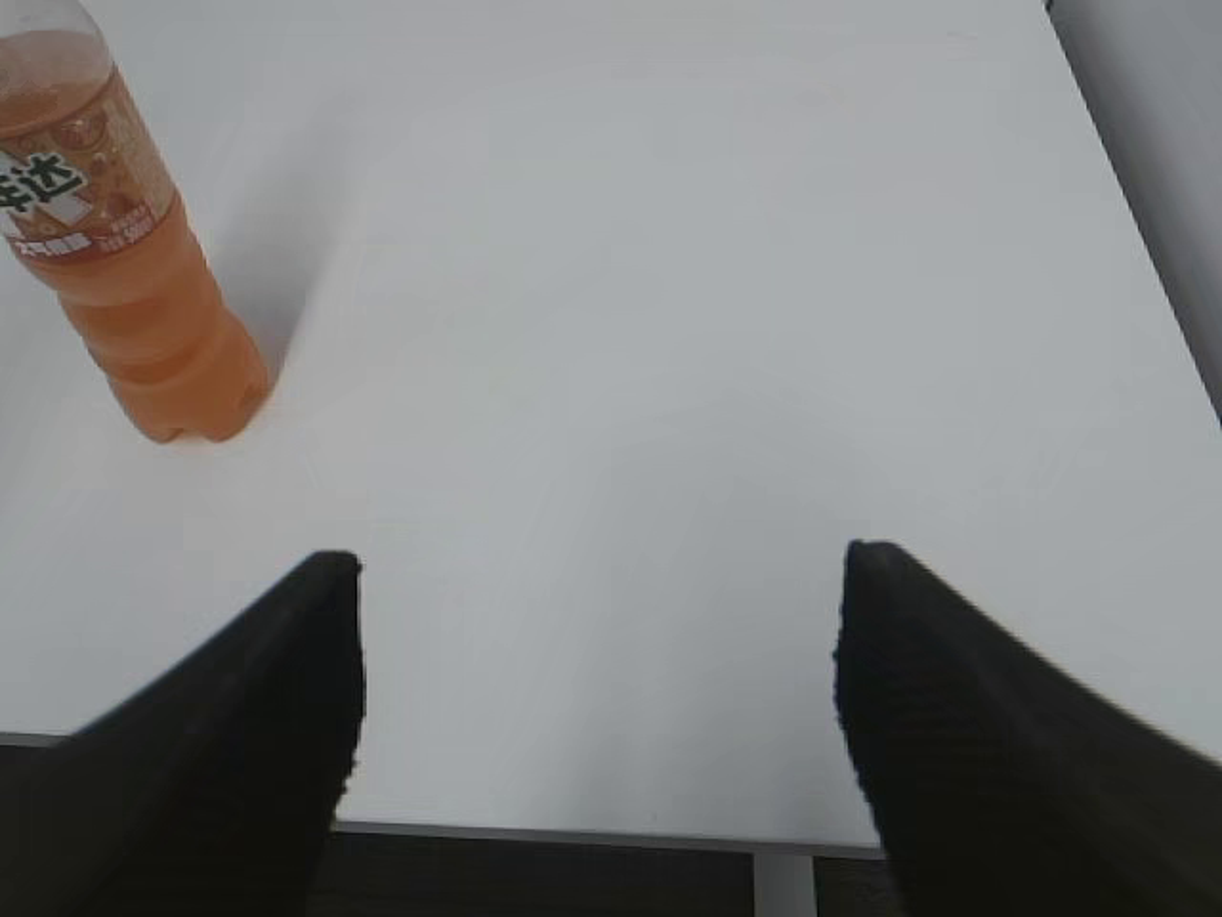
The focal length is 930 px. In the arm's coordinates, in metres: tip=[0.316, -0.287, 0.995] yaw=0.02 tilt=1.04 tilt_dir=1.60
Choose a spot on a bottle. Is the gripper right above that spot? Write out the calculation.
Bottle: at (90, 205)
Going straight down, the gripper lands at: (608, 910)
Offset right in the picture ≈ -0.176 m
Offset up in the picture ≈ 0.208 m
Picture right, in the arm's axes = (cos(yaw), sin(yaw)) = (cos(0.02), sin(0.02)) = (1.000, 0.020)
Picture up, in the arm's axes = (-sin(yaw), cos(yaw)) = (-0.020, 1.000)
Move = offset right * picture right + offset up * picture up = -0.176 * (1.000, 0.020) + 0.208 * (-0.020, 1.000) = (-0.180, 0.204) m
New position = tip + move = (0.316, -0.287) + (-0.180, 0.204) = (0.136, -0.083) m
Length of the move = sqrt((-0.180)^2 + 0.204^2) = 0.272 m
Lined up (within 0.02 m)? 0.272 >= 0.02, so no
